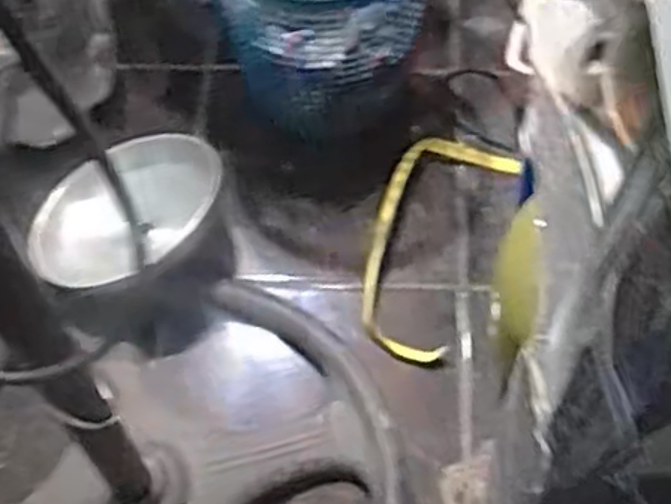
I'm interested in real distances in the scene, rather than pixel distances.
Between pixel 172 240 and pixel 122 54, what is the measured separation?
0.328 metres

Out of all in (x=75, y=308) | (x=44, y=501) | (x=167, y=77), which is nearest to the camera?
(x=44, y=501)

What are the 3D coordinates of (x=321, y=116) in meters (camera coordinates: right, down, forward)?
(-0.017, -0.167, 1.131)

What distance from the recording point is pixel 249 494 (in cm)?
83.4

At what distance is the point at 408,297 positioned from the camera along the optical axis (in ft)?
3.208

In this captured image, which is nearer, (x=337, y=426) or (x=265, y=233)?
(x=337, y=426)

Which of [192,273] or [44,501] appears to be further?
[192,273]

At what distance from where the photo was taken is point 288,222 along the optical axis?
1.018m

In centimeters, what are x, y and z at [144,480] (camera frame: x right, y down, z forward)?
(-16.3, 19.5, 79.2)

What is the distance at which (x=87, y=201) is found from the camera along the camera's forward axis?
3.360 feet

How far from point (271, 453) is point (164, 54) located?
0.569 meters

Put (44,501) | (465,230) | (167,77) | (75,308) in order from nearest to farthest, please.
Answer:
(44,501) → (75,308) → (465,230) → (167,77)

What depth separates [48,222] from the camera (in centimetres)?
100.1

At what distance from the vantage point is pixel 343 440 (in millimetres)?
861

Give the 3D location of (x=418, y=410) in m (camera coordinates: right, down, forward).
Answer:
(0.081, 0.153, 0.889)

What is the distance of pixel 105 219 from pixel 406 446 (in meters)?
0.411

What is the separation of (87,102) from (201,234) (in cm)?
22.4

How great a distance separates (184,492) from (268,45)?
446 mm

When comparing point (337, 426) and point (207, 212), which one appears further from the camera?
point (207, 212)

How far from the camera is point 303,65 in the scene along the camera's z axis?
953 millimetres

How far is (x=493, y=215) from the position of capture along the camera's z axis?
3.358ft

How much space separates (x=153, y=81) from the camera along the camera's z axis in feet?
3.797

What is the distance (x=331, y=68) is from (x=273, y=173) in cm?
18.1
